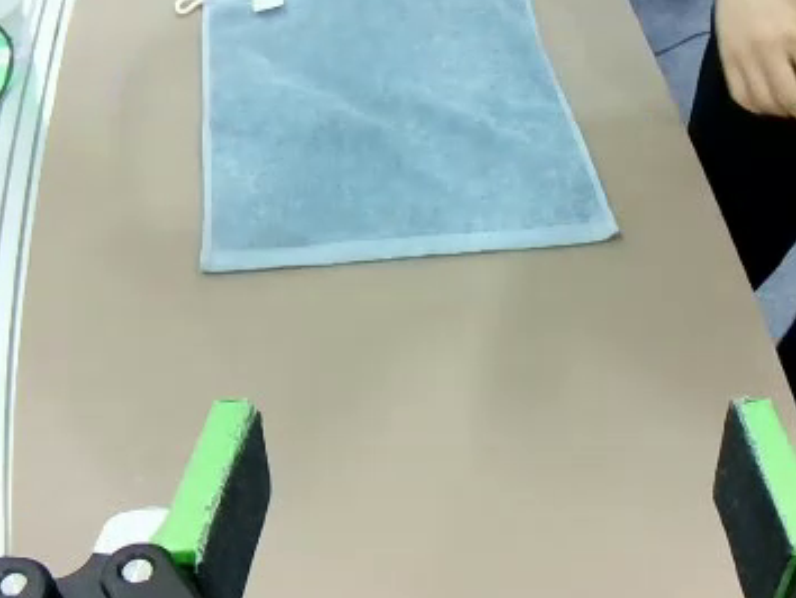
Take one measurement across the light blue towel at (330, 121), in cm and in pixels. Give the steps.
True size: about 33.2 cm
Edge pixels: (204, 131), (564, 103)
Size in pixels = sqrt((564 - 204)^2 + (131 - 103)^2) = 361 px
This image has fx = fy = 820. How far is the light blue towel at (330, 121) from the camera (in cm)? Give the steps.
Depth = focal length * true size / size in pixels = 820 * 33.2 / 361 = 75.4 cm
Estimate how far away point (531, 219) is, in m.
0.676
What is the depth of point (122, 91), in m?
0.731
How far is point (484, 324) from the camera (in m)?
0.620
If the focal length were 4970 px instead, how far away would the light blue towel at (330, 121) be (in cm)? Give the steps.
Depth = focal length * true size / size in pixels = 4970 * 33.2 / 361 = 457.1 cm
